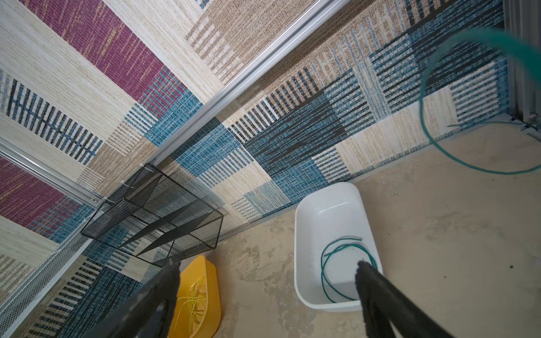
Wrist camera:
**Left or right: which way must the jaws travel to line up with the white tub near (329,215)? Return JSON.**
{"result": "right"}

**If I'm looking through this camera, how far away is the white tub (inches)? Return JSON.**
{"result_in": 19.7}

